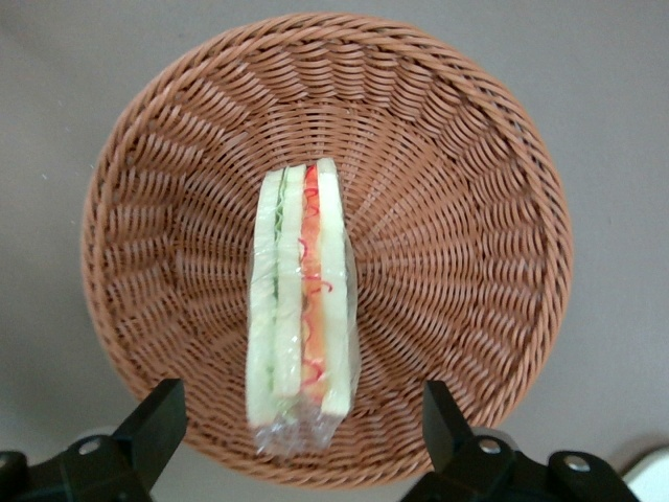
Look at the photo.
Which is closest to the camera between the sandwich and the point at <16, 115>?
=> the sandwich
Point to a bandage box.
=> not found
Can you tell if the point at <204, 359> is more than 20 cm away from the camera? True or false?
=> true
